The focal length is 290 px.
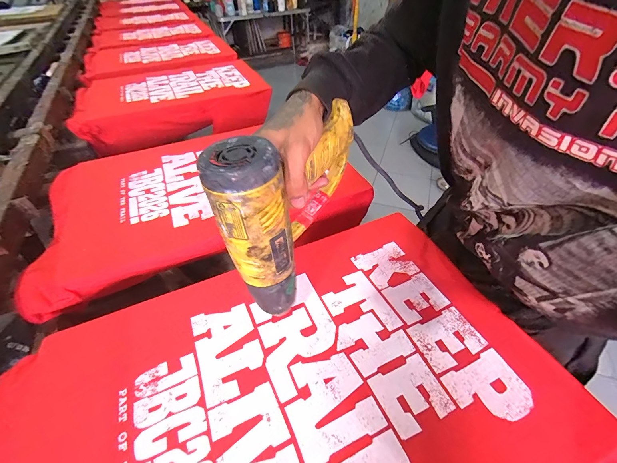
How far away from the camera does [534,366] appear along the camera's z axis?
357 millimetres

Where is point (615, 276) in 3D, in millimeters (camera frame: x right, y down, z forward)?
(217, 32, 204)

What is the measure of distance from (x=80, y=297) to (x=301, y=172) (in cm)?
45.3

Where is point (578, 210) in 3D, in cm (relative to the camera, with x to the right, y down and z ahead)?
(22.2, -1.7, 23.7)

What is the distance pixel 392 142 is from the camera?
227.3cm

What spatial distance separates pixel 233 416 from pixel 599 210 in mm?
397

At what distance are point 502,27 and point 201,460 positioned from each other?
47.1 centimetres

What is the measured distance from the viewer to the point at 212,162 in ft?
0.793

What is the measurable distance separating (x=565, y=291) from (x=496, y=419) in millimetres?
171

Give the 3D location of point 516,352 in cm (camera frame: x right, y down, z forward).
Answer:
(26.6, 15.4, 36.9)

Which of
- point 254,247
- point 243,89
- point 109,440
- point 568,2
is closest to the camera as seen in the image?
point 568,2

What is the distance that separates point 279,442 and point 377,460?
0.344 ft

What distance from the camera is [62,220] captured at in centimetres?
60.4

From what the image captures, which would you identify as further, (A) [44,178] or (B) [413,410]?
(A) [44,178]

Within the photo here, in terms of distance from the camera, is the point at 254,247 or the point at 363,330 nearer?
the point at 254,247

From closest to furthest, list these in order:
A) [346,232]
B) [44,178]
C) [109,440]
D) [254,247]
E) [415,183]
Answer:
[254,247] < [109,440] < [346,232] < [44,178] < [415,183]

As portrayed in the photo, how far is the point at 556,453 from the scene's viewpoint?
29.8 cm

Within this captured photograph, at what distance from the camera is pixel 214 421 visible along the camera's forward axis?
32.5cm

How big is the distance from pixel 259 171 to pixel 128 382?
1.050 feet

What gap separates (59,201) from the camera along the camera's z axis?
637 mm

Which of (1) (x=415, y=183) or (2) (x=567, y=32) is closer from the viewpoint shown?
(2) (x=567, y=32)

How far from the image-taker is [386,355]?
0.374 meters

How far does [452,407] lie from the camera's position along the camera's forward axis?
331 millimetres
